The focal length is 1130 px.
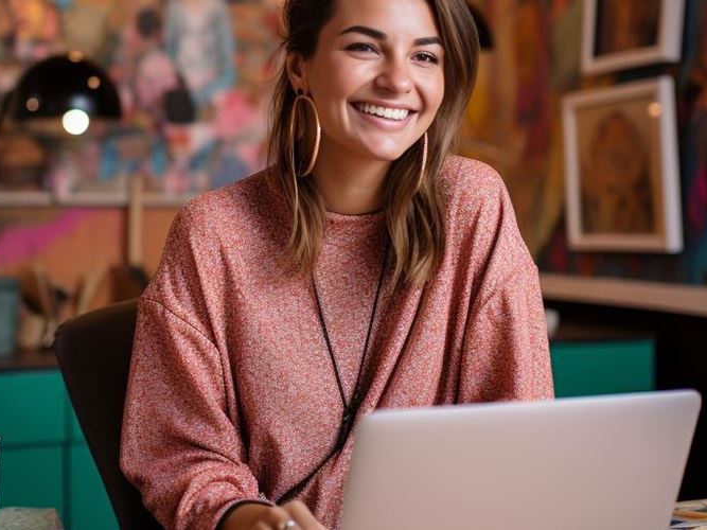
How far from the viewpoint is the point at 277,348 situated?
1.45m

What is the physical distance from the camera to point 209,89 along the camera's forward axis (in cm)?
322

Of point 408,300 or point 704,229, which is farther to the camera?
point 704,229

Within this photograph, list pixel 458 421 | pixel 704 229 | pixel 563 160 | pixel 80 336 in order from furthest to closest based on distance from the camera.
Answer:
pixel 563 160
pixel 704 229
pixel 80 336
pixel 458 421

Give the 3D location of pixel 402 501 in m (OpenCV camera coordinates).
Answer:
(0.04, 0.19, 0.92)

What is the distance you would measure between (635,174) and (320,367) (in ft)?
5.04

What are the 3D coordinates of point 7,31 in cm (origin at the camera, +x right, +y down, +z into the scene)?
(-93, -63, 298)

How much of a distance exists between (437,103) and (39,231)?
72.5 inches

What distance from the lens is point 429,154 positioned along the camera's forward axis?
61.2 inches

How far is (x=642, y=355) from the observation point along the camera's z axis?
112 inches

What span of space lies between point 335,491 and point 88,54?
78.0 inches

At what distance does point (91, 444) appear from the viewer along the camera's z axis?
1428mm

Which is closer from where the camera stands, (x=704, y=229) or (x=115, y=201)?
(x=704, y=229)

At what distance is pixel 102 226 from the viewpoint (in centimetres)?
313

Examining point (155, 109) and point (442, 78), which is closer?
point (442, 78)

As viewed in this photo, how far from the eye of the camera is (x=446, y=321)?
1489mm

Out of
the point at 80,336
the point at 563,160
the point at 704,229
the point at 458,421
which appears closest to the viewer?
the point at 458,421

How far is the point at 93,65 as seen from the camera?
9.28 feet

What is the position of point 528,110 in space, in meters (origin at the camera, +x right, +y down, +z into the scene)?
(0.50, -0.44, 3.25)

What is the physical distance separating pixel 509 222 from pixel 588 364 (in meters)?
1.38

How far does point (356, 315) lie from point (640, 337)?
151 centimetres

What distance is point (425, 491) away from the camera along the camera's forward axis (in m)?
0.92

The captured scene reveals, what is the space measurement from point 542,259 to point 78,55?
4.59 feet
